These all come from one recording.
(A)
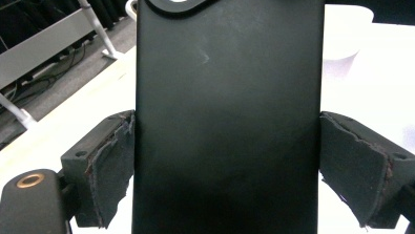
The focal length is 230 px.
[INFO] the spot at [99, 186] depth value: 0.068 m.
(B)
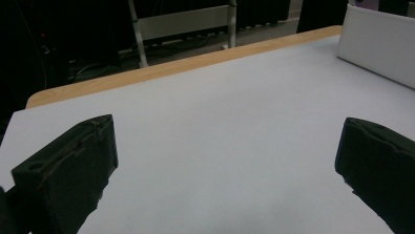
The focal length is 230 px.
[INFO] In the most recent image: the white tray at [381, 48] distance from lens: 0.367 m.
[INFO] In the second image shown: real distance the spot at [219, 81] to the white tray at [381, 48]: 0.266 m.
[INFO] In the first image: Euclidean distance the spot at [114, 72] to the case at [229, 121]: 0.452 m.
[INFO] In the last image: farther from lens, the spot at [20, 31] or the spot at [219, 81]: The spot at [20, 31].
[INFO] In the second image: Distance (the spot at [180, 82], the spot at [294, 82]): 0.191 m.
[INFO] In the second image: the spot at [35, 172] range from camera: 0.054 m.
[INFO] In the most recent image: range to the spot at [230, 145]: 0.272 m.
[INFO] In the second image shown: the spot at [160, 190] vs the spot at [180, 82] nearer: The spot at [160, 190].
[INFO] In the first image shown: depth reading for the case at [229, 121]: 0.088 m.
